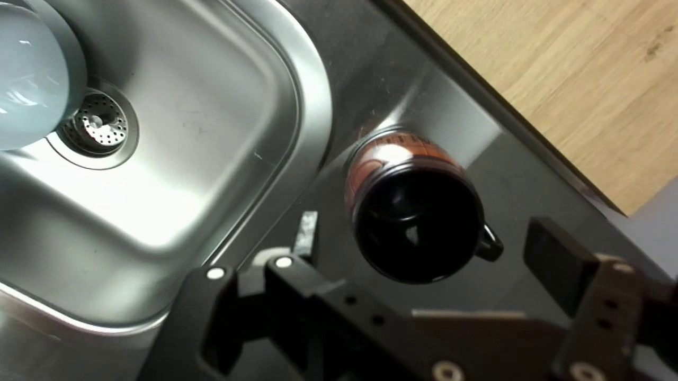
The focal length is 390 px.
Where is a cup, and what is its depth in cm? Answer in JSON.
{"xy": [418, 211], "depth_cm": 27.6}
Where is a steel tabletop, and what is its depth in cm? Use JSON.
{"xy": [519, 201], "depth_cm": 36.9}
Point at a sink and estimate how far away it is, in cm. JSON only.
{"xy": [201, 127], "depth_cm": 47.0}
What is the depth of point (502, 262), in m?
0.390
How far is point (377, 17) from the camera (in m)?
0.311
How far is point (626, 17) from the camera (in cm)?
31.6
